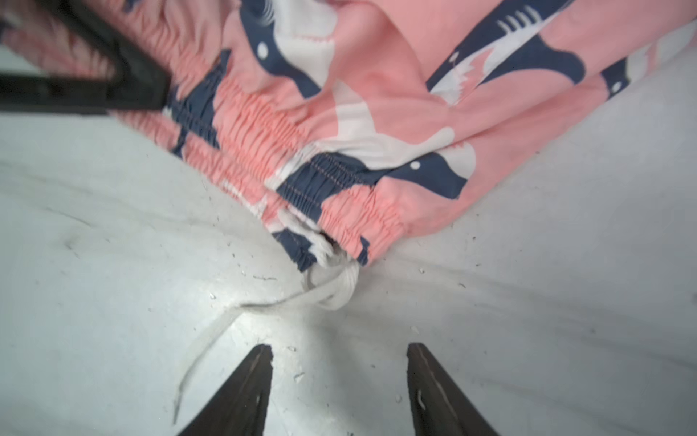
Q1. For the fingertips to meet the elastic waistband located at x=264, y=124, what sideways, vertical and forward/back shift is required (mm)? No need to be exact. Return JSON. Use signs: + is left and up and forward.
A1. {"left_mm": 37, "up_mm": 73, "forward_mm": 54}

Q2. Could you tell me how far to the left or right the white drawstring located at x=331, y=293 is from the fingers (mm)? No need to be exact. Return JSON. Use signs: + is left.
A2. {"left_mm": 7}

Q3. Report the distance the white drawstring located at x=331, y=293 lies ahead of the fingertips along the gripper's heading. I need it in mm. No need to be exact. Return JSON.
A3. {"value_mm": 36}

